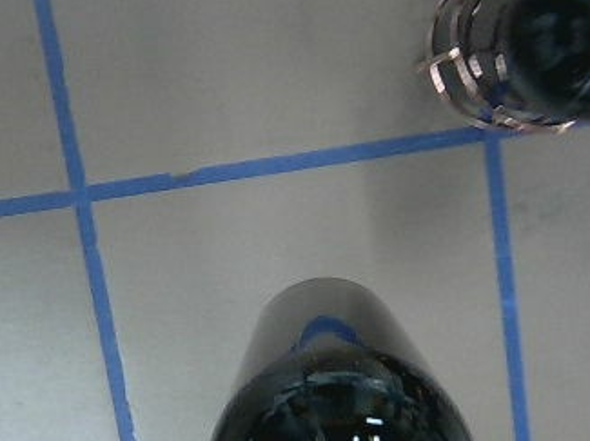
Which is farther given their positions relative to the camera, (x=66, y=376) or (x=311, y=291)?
(x=66, y=376)

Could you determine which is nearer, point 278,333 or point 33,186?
point 278,333

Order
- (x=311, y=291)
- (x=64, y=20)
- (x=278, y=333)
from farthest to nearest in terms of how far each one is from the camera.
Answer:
(x=64, y=20)
(x=311, y=291)
(x=278, y=333)

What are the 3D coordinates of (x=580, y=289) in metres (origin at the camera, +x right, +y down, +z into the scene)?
(0.174, 0.042, 0.509)

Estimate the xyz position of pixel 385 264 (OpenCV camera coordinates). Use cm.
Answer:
(5.5, 2.6, 50.4)

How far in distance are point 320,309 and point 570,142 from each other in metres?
0.28

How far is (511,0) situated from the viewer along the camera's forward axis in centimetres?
34.5

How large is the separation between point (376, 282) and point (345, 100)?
0.356 feet

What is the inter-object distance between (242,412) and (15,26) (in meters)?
0.35

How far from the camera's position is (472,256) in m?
0.51

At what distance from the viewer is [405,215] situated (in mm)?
502

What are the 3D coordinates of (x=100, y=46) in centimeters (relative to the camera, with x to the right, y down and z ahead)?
(-11.1, -9.9, 48.9)

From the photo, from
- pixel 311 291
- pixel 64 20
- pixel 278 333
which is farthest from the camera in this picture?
pixel 64 20

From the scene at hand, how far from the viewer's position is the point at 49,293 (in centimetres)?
50.1

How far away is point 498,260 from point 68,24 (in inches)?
11.24

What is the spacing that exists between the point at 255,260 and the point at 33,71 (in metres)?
0.17

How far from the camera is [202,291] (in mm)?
503

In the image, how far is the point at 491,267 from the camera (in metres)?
0.51

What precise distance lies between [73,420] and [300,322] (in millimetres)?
293

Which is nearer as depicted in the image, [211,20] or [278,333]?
[278,333]

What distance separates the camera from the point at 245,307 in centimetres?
50.5

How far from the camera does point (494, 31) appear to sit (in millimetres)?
358

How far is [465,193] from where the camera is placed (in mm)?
502
